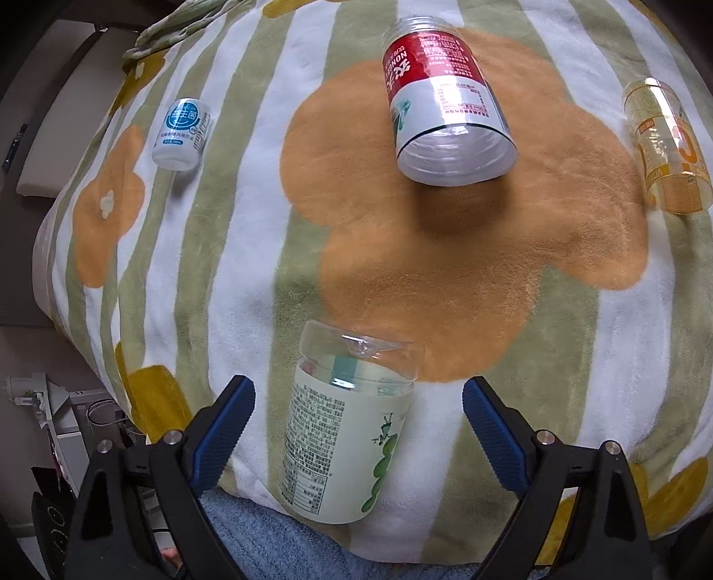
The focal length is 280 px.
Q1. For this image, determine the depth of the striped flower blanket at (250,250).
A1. 16cm, roughly.

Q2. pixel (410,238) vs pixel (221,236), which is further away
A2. I think pixel (221,236).

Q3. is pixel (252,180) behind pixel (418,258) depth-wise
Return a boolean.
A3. true

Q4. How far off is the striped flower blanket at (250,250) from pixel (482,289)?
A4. About 14cm apart.

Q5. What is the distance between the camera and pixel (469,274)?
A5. Maybe 11cm.

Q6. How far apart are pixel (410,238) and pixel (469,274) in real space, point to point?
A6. Looks like 3cm.

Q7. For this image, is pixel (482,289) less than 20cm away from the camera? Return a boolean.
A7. true

